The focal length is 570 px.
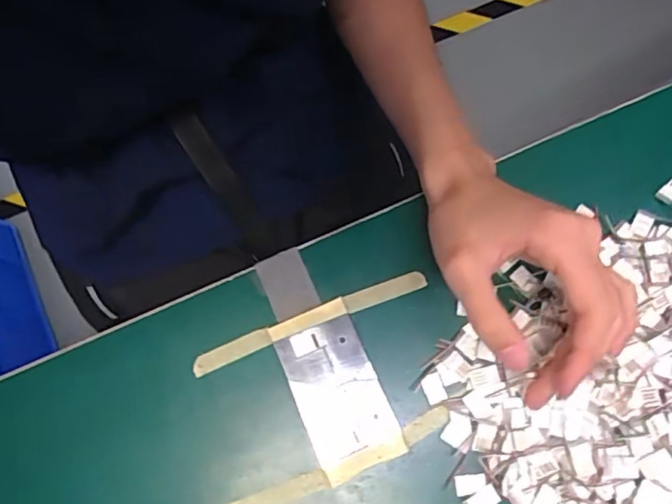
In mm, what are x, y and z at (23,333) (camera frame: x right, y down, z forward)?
(-542, 141, 1030)

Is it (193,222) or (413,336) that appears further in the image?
(193,222)

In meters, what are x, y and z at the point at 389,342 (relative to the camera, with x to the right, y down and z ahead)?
(0.034, 0.057, 0.362)

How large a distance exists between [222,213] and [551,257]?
0.295m

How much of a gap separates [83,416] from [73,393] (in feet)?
0.056

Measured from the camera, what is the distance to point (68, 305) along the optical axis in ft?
3.841

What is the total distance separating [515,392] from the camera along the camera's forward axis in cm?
34.3

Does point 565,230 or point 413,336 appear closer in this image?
point 565,230

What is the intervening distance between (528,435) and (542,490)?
33 mm

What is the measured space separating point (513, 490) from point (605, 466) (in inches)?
2.11

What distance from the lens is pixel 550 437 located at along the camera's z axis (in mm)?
332

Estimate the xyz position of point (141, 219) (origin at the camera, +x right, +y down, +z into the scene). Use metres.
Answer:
(-0.161, -0.027, 0.485)

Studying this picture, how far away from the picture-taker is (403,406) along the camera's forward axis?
0.351 metres

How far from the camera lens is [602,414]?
32.7cm

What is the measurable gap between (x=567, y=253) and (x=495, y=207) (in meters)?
0.048

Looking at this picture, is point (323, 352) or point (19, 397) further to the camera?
point (19, 397)

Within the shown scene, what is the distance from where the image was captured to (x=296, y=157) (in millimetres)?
489

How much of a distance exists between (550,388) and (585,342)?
0.036 m

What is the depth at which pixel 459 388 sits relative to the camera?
13.72 inches

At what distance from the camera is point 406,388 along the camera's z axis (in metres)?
0.354

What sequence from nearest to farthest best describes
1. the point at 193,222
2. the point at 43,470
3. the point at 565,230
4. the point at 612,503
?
the point at 565,230
the point at 612,503
the point at 43,470
the point at 193,222

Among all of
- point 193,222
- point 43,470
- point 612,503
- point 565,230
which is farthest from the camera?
point 193,222

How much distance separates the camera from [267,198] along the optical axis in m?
0.486
